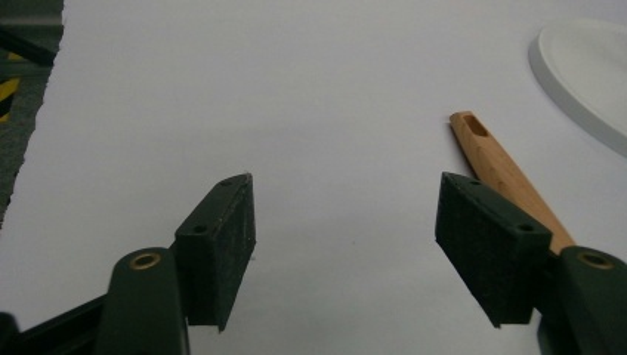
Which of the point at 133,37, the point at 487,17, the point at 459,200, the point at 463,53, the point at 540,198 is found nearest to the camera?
the point at 459,200

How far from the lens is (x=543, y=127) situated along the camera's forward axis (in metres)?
0.225

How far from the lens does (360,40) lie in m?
0.256

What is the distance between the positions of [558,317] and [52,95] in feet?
0.776

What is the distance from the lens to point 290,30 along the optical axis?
0.251 metres

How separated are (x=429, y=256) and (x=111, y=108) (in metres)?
0.187

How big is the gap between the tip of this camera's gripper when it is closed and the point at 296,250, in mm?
46

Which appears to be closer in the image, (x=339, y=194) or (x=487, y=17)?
(x=339, y=194)

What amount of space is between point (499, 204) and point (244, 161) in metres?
0.123

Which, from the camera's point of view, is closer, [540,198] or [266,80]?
[540,198]

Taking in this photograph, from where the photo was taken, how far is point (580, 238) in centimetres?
17.2

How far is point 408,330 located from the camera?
0.132 meters

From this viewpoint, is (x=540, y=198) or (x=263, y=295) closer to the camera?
(x=263, y=295)

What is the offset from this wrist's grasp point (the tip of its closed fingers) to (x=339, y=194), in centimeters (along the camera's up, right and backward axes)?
(-0.2, 0.4, -5.4)

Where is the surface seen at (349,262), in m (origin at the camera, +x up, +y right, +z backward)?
(-0.039, 0.017, -0.146)

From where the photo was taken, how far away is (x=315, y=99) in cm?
20.7

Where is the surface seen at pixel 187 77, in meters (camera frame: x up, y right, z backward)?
(0.063, -0.079, -0.202)

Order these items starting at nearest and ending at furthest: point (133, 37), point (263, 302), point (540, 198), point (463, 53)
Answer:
point (263, 302) → point (540, 198) → point (133, 37) → point (463, 53)

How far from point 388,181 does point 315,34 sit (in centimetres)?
14.3

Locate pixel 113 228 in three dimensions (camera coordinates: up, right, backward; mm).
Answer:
(-23, -87, -139)

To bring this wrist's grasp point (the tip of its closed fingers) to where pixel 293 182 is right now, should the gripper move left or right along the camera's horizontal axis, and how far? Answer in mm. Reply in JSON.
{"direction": "left", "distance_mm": 20}

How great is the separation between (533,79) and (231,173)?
25.6cm

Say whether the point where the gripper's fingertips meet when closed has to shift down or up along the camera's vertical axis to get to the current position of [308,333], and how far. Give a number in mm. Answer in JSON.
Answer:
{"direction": "down", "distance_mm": 55}

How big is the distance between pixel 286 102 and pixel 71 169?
119mm

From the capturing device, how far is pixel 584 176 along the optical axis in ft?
0.663

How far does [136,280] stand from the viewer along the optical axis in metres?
0.060

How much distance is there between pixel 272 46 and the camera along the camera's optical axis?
0.771ft
